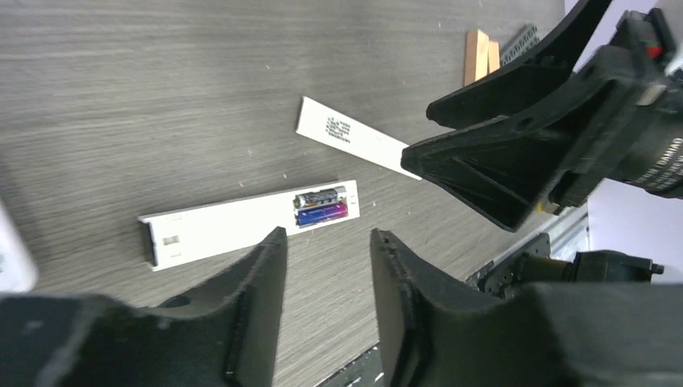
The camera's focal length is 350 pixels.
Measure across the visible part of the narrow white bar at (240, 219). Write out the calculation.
Actual size ≈ 14.8 cm
Edge pixels: (148, 243), (357, 191)
Size in the image = √((357 − 148)² + (243 − 191)²) = 215 px
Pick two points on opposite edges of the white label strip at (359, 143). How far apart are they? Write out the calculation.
Actual size ≈ 2.9 cm
Edge pixels: (355, 156), (367, 126)
Size in the image = √((367 − 355)² + (156 − 126)²) = 32 px
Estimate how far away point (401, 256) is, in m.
0.108
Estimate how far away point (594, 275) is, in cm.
39.5
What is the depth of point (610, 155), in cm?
16.1
